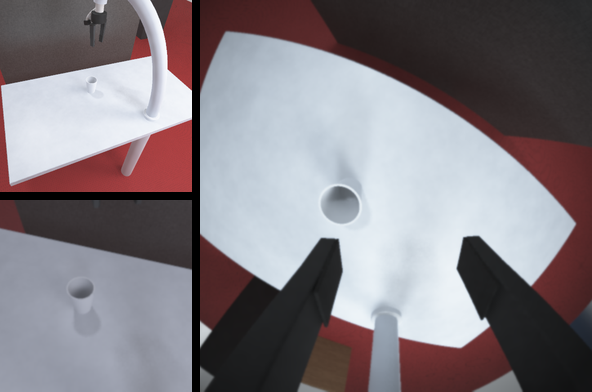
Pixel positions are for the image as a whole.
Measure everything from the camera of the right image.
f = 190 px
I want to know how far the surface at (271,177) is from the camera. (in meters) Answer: Around 0.358m.
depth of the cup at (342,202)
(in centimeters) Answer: Around 35.8cm.
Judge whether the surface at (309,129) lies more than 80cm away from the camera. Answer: No.
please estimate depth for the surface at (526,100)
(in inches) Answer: Around 21.5in.
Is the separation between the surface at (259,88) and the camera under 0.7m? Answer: Yes.
